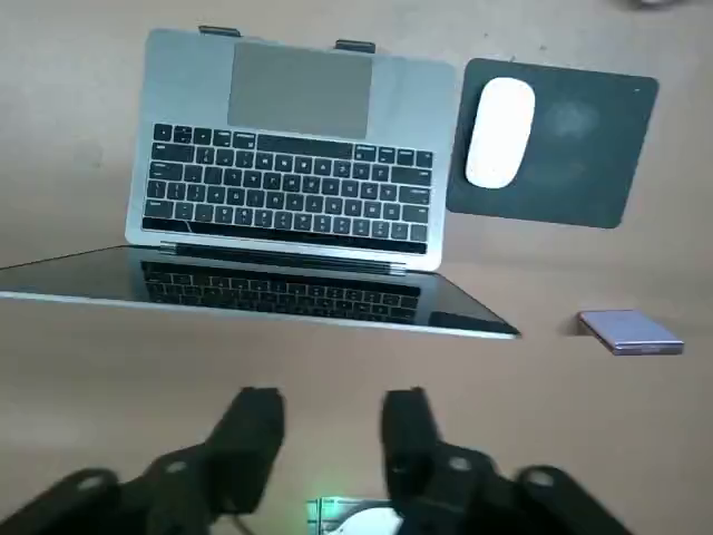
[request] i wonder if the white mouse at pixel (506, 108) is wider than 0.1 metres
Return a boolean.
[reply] False
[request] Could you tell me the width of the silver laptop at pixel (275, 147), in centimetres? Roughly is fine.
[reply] 20
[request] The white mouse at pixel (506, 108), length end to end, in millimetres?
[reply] 112
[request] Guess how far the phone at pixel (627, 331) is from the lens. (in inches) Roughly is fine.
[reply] 19
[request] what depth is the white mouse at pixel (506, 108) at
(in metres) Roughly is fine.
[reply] 0.44
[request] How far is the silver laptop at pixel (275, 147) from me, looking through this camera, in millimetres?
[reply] 416
